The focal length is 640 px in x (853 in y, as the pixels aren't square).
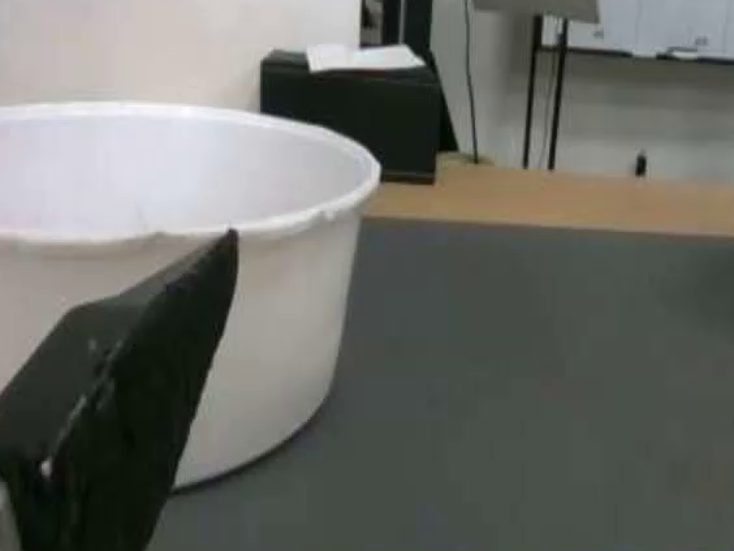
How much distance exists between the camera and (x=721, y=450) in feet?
1.070

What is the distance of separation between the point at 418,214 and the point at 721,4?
9.137ft

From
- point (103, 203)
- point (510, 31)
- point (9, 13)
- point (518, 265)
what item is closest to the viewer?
point (103, 203)

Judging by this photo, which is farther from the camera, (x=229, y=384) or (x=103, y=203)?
(x=103, y=203)

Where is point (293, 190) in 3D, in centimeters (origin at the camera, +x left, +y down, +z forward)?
(4.4, -4.0, 40.4)

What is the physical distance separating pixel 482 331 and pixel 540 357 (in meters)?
0.044

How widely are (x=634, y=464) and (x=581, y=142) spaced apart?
2.933 metres

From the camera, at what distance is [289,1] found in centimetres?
80.4

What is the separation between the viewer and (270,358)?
10.88 inches

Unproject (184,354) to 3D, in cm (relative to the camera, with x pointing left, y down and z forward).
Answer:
(2.9, 1.0, 10.7)

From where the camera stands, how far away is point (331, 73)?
693 mm

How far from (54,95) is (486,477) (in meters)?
0.721

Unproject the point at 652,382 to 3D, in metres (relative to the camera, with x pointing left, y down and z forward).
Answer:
(-0.180, 0.050, 0.379)

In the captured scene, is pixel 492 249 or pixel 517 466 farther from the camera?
pixel 492 249

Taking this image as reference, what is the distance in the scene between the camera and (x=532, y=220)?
2.119 feet

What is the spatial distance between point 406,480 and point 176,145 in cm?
23.5

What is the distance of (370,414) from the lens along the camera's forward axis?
0.339 meters

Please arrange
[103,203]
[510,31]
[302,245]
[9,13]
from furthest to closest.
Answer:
[510,31], [9,13], [103,203], [302,245]

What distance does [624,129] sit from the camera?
301.5 centimetres

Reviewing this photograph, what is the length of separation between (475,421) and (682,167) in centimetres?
318.6

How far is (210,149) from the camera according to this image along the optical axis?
428 millimetres

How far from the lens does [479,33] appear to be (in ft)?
9.464

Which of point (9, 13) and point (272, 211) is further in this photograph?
point (9, 13)
